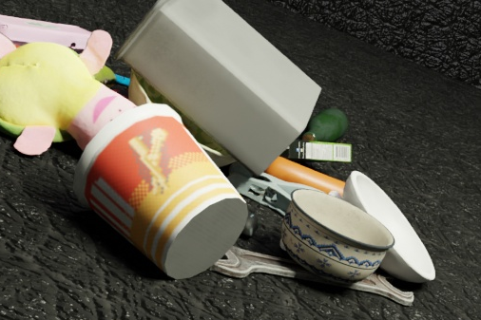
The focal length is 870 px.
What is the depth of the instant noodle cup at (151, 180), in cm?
79.9
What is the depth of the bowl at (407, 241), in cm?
100.5
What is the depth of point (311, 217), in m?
0.975
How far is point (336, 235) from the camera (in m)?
0.869
